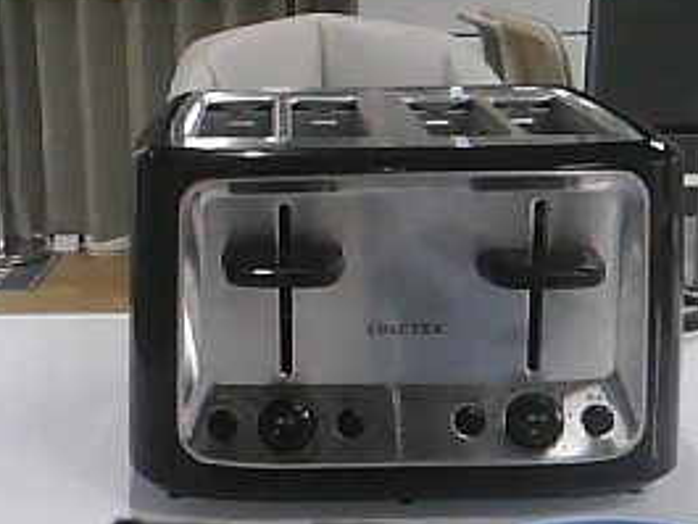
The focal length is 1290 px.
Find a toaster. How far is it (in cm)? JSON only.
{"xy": [412, 290], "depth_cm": 59.3}
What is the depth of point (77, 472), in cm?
67.2
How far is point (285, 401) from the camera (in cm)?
60.3
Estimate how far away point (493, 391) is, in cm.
60.6
